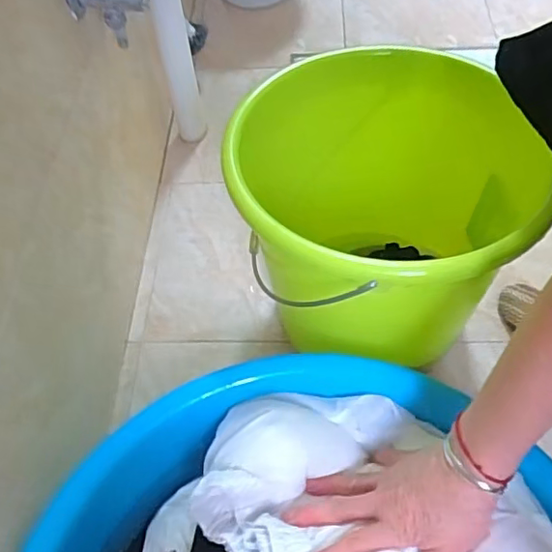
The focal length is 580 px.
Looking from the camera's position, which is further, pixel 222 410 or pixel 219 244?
pixel 219 244

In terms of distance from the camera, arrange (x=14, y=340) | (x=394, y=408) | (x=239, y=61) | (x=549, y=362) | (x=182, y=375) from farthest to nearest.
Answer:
1. (x=239, y=61)
2. (x=182, y=375)
3. (x=394, y=408)
4. (x=14, y=340)
5. (x=549, y=362)

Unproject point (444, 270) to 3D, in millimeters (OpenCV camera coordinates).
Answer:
(136, -5, 464)

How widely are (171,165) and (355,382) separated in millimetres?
599

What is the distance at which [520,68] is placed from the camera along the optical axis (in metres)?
0.466

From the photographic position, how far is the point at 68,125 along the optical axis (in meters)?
0.604

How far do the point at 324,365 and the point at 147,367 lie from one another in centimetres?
28.9

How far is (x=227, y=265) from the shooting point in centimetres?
84.8

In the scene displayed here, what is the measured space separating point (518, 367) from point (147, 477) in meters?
0.356

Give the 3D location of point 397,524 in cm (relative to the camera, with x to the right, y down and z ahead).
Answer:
(9.5, 19.4, 46.0)

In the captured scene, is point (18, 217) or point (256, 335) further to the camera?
point (256, 335)

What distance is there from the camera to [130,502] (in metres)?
0.550

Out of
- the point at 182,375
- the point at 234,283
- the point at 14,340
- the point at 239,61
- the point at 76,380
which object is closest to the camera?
the point at 14,340

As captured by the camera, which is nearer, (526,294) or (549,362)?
(549,362)

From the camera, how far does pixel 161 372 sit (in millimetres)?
750

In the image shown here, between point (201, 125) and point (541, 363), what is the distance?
77.3cm

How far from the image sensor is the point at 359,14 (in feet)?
3.813

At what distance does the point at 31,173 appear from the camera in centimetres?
51.7

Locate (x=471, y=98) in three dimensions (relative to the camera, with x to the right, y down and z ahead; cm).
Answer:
(21.1, -19.2, 61.3)

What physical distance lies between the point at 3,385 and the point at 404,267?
0.343 metres

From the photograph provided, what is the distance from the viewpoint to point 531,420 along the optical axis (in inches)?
15.43

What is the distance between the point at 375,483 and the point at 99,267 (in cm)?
39.6

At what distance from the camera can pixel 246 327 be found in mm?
778
